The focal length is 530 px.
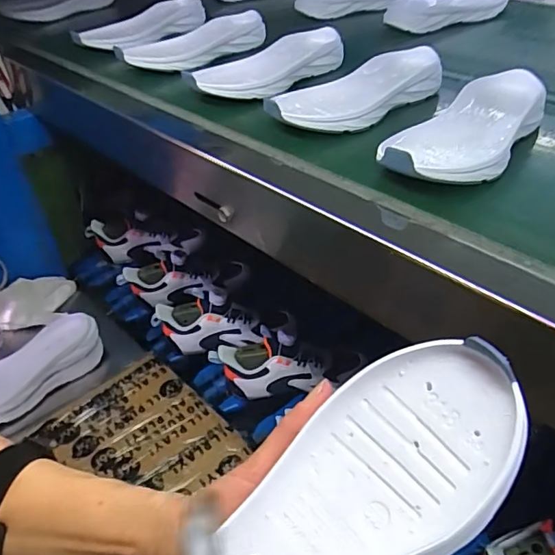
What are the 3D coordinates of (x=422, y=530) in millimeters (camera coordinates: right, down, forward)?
(65, 113, 234)

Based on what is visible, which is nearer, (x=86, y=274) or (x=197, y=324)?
(x=197, y=324)

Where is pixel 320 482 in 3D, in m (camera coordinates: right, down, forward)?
(0.022, 0.103, 0.265)

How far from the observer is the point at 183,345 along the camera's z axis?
0.832 metres

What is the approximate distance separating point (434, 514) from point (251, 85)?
1.621 feet

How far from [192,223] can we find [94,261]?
208 mm

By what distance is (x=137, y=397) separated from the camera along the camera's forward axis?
2.481ft

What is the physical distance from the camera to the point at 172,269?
0.908 meters

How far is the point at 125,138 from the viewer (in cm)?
63.2

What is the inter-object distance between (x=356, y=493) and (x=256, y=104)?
0.452 metres

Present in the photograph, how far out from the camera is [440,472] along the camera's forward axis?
0.243 metres

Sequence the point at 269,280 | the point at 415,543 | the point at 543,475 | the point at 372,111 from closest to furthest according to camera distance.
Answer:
the point at 415,543
the point at 372,111
the point at 543,475
the point at 269,280

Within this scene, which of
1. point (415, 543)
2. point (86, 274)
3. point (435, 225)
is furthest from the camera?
point (86, 274)

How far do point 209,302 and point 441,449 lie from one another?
0.596 meters

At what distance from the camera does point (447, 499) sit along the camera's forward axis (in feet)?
0.774

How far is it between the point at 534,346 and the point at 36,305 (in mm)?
761

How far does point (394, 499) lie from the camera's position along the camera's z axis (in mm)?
248

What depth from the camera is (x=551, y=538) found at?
50.9 centimetres

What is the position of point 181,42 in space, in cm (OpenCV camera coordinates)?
(-13.6, -33.3, 74.9)

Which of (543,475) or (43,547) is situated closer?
(43,547)

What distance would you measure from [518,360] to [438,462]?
0.454 meters

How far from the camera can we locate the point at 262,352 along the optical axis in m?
0.746

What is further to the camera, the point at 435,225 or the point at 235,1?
the point at 235,1
